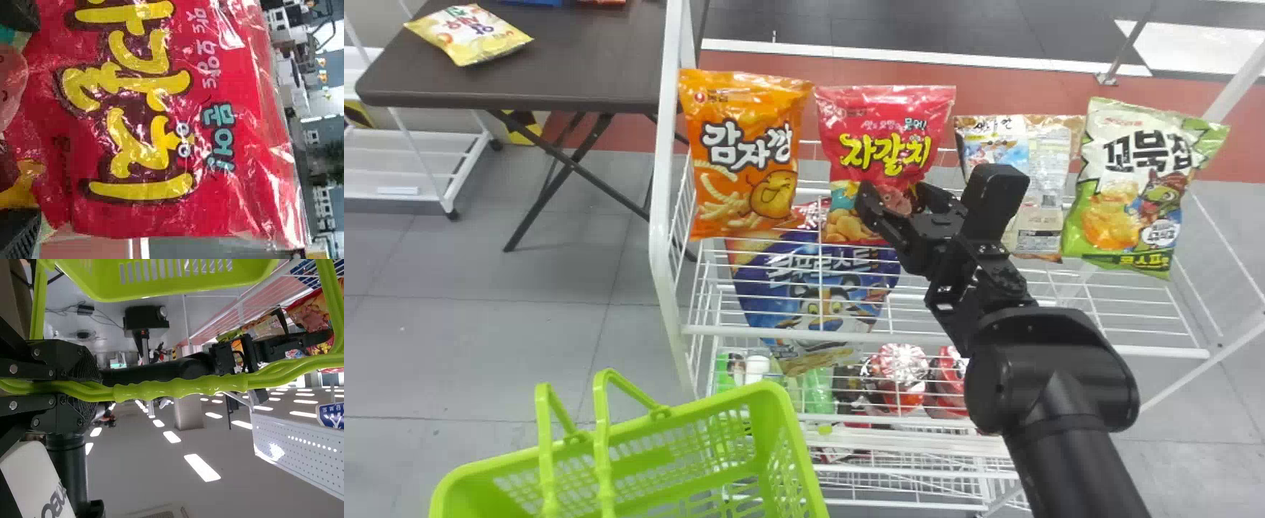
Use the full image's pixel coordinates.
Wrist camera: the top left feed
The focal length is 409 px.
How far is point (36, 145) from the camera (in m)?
0.157
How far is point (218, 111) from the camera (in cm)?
16.0
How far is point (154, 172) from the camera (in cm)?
15.3
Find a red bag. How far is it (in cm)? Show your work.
Position in the image: (150, 89)
Opposite edges: (5, 136), (276, 84)
Span in pixels = sqrt((276 - 5)^2 + (136 - 84)^2) = 276 px
True span: about 11.2 cm
Distance from the camera = focal length * true span / span in pixels = 409 * 11.2 / 276 = 16.6 cm
